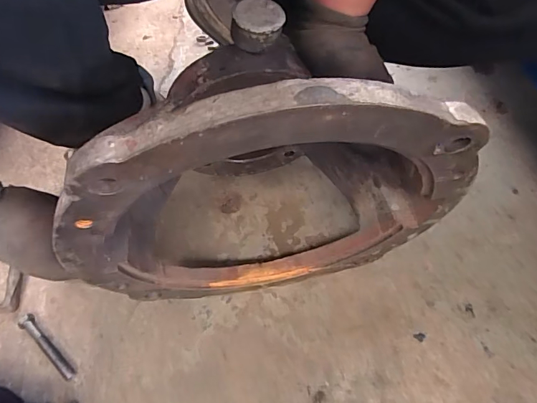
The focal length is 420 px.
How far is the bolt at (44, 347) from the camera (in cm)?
47.2
